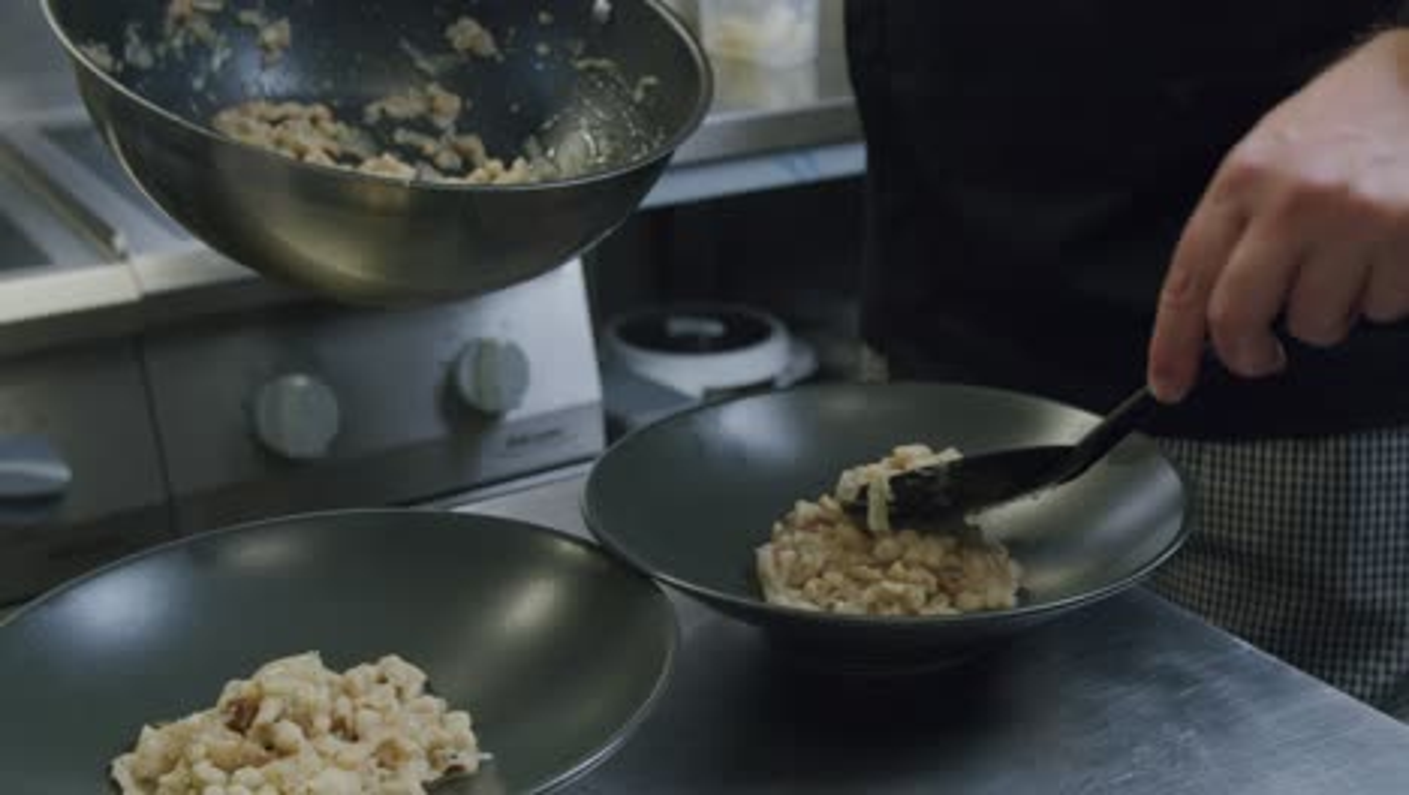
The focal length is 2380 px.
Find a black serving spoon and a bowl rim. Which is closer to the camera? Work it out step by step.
Black serving spoon: pixel (1013, 468), depth ~ 117.2 cm
Bowl rim: pixel (874, 621), depth ~ 102.6 cm
Compare the depths: 102.6 < 117.2
Closer to the camera: bowl rim
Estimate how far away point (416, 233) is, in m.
1.01
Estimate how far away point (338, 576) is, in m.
1.12
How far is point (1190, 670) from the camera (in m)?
1.13
